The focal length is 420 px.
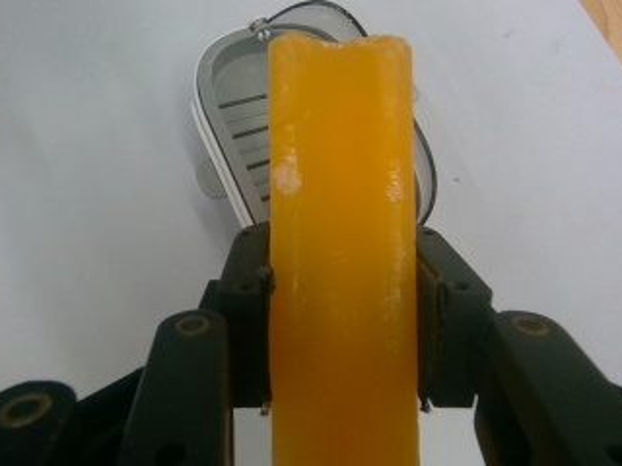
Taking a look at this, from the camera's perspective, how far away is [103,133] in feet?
0.76

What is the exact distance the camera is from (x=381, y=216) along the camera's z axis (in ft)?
0.27

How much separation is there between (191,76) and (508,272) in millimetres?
208

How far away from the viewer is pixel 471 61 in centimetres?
25.3

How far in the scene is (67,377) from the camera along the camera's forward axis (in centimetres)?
20.7

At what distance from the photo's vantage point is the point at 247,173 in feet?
0.58

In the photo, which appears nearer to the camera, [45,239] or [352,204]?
[352,204]

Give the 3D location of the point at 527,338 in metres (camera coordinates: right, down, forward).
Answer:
(0.035, 0.017, 0.069)

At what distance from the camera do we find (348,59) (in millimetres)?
83

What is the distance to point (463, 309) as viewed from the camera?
7.5cm

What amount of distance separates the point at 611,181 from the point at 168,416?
27.7cm

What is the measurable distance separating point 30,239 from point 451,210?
0.23 metres

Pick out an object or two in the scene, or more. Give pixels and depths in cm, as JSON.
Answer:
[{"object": "ribbed soap dish", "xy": [241, 146], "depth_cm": 18.3}, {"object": "orange soap bar", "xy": [341, 233], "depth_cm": 8.2}]

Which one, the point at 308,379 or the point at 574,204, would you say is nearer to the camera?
the point at 308,379

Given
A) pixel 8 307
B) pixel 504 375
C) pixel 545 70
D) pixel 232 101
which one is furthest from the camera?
pixel 545 70

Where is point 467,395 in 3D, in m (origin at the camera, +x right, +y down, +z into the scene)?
(0.030, 0.031, 0.081)

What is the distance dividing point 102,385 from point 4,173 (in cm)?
12.6

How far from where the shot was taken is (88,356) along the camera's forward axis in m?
0.21
